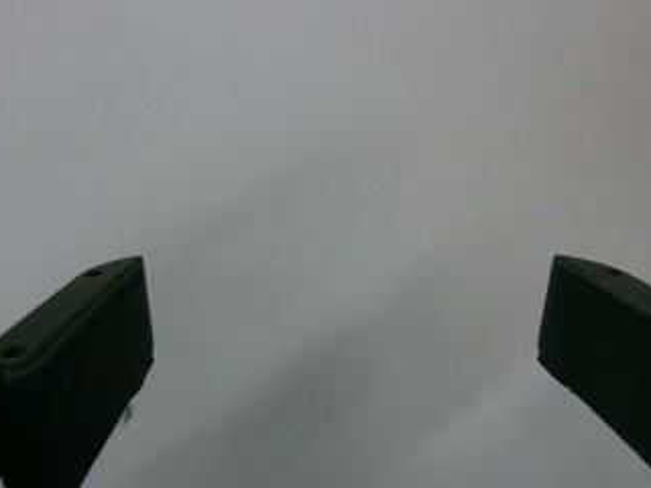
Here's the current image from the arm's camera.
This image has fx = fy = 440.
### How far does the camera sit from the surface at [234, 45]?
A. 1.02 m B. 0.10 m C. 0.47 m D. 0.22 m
D.

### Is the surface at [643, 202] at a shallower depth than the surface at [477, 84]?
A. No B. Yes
B.

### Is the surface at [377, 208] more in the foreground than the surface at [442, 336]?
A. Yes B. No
B.

